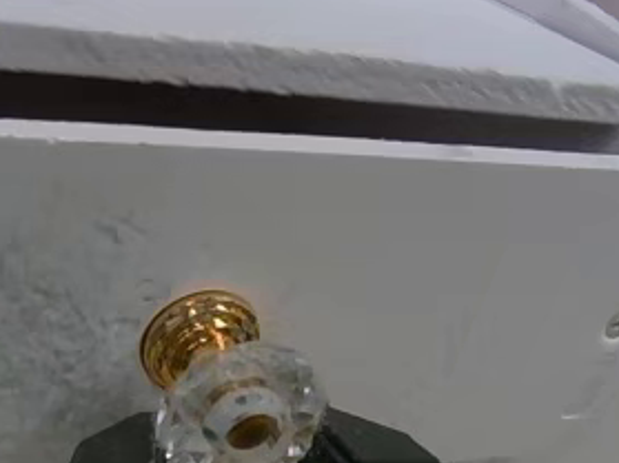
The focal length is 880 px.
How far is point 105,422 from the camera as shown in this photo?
100mm

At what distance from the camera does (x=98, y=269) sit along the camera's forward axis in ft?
0.29

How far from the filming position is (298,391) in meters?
0.09

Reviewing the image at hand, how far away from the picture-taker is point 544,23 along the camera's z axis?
0.16m

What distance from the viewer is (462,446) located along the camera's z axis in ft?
0.43

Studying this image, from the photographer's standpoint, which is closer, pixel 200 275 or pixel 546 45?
pixel 200 275

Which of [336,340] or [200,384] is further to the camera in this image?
[336,340]

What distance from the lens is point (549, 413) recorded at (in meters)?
0.14

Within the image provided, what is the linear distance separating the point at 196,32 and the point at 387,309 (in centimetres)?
4.0

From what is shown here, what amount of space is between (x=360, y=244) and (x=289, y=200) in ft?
0.04

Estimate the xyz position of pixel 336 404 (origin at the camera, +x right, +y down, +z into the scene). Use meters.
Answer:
(0.003, 0.022, 0.115)

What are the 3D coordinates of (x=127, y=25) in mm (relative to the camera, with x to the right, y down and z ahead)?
(-18, -21, 89)

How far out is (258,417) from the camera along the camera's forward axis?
0.09 meters

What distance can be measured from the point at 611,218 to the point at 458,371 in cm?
2.7

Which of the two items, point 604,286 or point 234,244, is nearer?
point 234,244

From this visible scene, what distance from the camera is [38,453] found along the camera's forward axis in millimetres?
98

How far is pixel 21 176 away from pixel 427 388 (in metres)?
0.07

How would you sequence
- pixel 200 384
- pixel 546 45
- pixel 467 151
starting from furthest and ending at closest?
pixel 546 45 > pixel 467 151 > pixel 200 384

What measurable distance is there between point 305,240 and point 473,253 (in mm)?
24

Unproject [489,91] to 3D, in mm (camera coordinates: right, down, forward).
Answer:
(21, -16, 112)

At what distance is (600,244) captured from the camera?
122 millimetres

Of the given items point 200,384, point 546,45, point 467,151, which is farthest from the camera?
point 546,45
